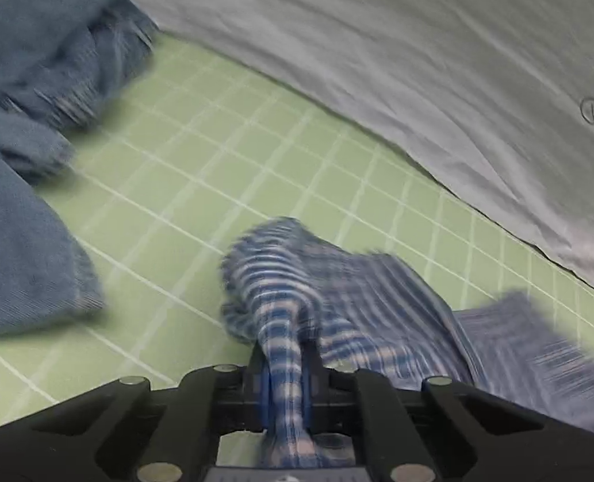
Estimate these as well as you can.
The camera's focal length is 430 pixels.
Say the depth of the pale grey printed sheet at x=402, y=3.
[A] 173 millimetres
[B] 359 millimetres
B
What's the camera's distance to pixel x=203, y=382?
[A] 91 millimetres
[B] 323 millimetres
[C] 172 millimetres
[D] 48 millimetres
A
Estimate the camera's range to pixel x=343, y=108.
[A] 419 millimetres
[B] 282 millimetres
A
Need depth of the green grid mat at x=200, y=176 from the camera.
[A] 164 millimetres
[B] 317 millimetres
B
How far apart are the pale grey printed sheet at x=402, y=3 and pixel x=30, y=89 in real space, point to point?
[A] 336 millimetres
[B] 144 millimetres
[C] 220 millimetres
A
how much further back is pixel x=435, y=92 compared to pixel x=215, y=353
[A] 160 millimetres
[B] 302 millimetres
A
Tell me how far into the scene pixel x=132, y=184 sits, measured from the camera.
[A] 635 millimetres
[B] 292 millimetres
B
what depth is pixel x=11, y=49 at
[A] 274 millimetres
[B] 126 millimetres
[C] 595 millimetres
A
